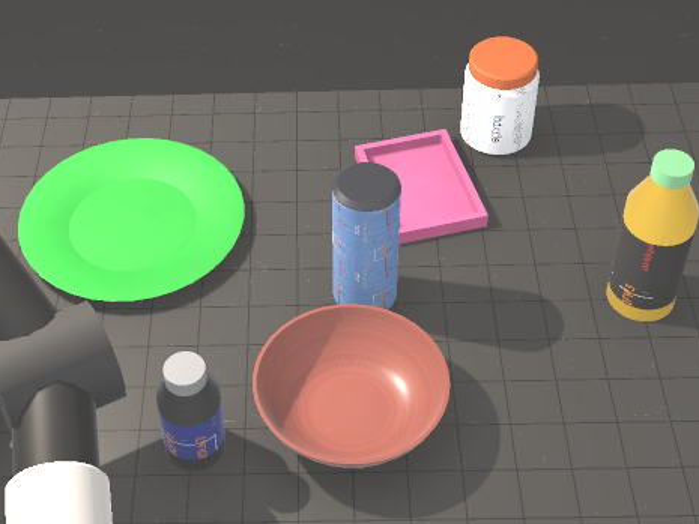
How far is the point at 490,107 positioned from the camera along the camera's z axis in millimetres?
1141

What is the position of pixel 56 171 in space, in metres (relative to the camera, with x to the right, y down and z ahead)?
(-0.268, -0.082, 1.154)

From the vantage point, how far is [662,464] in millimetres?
968

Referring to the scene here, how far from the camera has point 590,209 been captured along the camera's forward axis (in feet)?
3.752

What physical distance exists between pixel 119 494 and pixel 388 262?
0.274 m

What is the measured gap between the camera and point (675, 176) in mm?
953

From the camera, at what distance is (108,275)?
42.48 inches

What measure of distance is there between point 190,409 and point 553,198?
41.7 cm

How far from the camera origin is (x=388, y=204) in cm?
96.5

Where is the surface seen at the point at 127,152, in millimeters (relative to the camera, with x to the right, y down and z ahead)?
(-207, -102, 1174)

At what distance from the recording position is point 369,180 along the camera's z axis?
97.6 cm

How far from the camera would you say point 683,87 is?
1.254 meters

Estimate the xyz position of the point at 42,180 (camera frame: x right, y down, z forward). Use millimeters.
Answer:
(-279, -74, 1145)

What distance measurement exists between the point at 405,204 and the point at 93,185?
284 mm

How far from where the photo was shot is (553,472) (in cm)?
96.2
